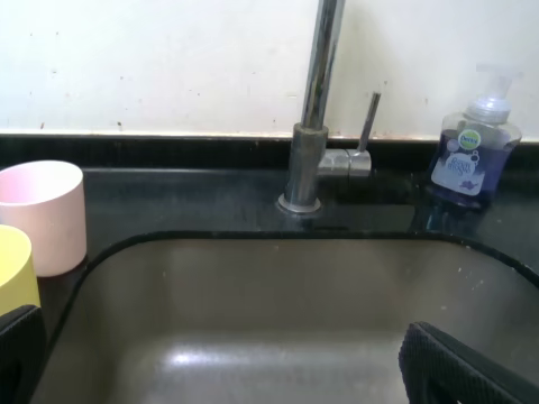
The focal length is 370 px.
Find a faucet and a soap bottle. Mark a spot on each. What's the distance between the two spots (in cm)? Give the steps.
Faucet: pixel (316, 161), depth ≈ 40.2 cm
Soap bottle: pixel (480, 139), depth ≈ 42.5 cm
Difference across the image ≈ 20.0 cm
Depth difference = 42.5 - 40.2 = 2.3 cm
Total distance = √(difference across the image² + depth difference²) = √(20.0² + 2.3²) = 20.1 cm
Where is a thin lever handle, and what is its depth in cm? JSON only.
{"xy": [375, 94], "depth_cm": 38.5}
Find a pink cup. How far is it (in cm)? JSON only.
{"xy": [34, 192], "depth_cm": 32.3}
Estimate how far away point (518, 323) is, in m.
0.365
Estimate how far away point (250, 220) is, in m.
0.415
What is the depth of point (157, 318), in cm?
42.9
